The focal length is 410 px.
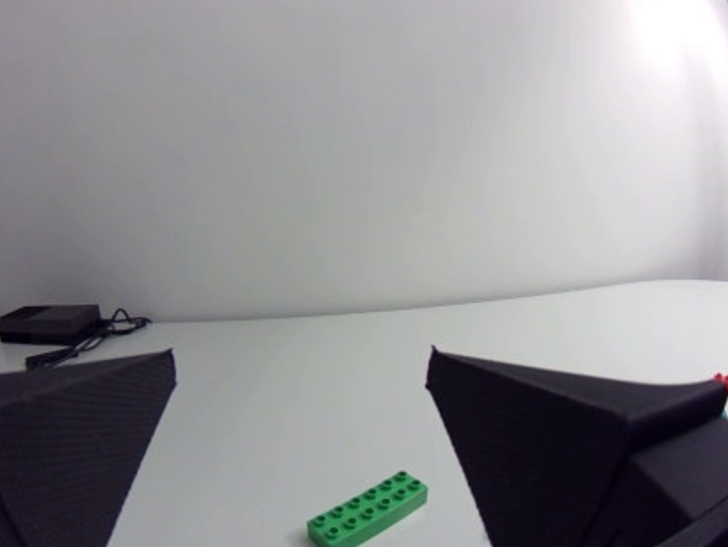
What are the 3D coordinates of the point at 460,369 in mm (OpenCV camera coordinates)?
(26, 26, 105)

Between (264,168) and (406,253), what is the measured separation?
1.064ft

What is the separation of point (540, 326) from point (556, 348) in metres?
0.09

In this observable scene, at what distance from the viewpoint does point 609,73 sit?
74.7 centimetres

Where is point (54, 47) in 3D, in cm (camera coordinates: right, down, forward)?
(-68.4, -52.1, 60.9)

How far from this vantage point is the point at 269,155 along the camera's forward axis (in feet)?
2.40

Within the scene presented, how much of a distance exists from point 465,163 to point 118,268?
29.95 inches

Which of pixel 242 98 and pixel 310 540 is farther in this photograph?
pixel 242 98

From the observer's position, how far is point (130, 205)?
725mm

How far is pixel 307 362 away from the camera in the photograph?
0.59 meters

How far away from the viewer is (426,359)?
576 millimetres

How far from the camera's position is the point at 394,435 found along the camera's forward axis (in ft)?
1.31

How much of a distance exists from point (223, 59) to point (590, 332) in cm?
83.3

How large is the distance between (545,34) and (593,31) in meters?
0.16

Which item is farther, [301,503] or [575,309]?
[575,309]

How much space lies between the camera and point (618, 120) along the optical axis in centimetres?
77.4

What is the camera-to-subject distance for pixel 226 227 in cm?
75.7

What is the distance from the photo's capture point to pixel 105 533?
0.06m

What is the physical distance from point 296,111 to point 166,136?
0.27 meters

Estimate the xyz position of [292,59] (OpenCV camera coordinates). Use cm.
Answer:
(-12.5, -40.9, 69.0)

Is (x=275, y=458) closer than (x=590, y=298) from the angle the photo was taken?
Yes

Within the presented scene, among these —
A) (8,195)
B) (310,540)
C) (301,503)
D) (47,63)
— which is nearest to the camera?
(310,540)

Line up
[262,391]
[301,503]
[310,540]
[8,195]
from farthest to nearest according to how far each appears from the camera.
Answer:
[8,195]
[262,391]
[301,503]
[310,540]
